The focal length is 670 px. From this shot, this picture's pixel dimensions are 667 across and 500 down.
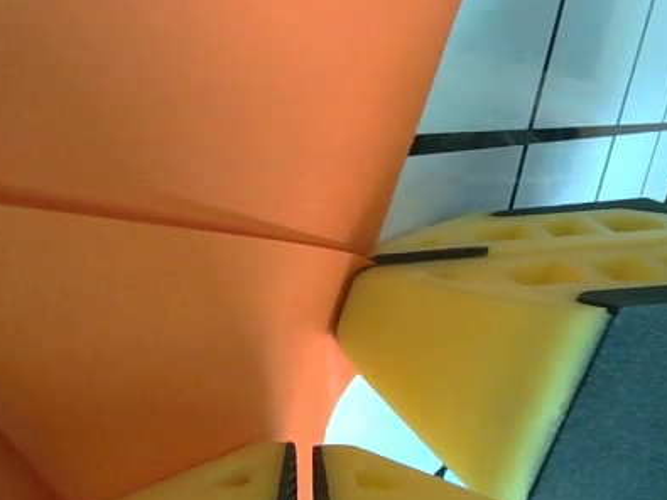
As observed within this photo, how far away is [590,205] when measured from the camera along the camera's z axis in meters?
0.143

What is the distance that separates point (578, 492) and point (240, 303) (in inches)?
2.24

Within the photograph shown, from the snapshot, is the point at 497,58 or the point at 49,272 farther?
the point at 497,58

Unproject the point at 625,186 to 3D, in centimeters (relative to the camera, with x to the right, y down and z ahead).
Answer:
(13.1, -2.9, 30.6)

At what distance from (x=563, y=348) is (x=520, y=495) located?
0.023 m

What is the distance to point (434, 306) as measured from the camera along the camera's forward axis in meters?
0.104

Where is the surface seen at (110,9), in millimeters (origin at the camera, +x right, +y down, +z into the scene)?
(-21, -23, 62)

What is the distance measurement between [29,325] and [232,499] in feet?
0.096

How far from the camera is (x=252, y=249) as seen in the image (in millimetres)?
90

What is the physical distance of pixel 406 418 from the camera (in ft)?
0.355

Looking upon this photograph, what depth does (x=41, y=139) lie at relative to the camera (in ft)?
0.197

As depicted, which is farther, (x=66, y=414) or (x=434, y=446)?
(x=434, y=446)

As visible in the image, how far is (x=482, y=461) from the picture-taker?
10.0cm

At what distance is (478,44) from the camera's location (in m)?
0.132

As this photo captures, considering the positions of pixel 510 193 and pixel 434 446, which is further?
pixel 510 193

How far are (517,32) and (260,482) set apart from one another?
11.2 centimetres

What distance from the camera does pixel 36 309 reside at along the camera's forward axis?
2.54 inches

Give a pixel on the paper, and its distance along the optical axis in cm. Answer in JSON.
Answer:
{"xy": [97, 75], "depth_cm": 6.3}
